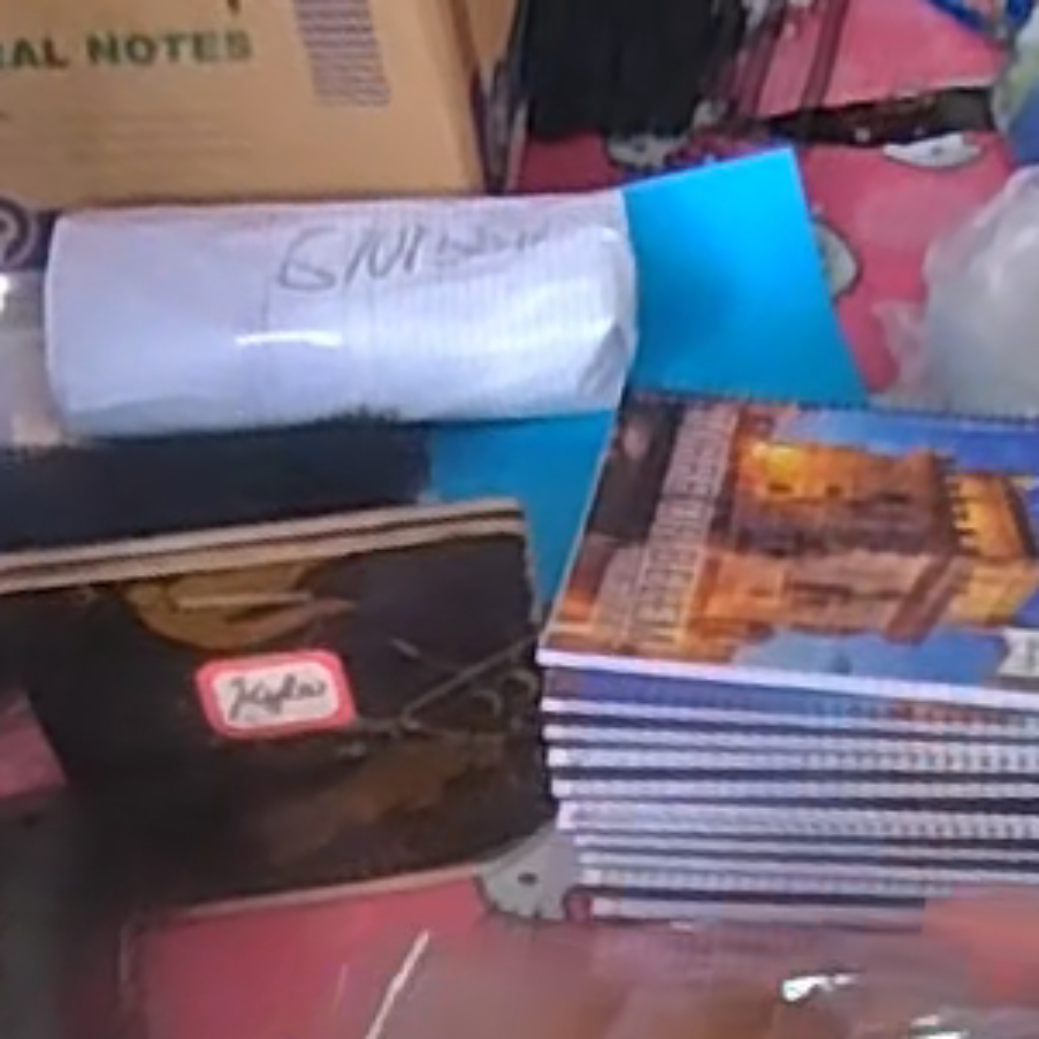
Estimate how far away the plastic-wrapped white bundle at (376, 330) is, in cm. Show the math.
Edges: (40, 326), (637, 303)
Actual span ≈ 29.0 cm
Span in pixels = √((637 − 40)² + (326 − 303)²) = 597 px
Focal length ≈ 1940 px
Depth = focal length × actual span / span in pixels = 1940 × 29.0 / 597 = 94.2 cm
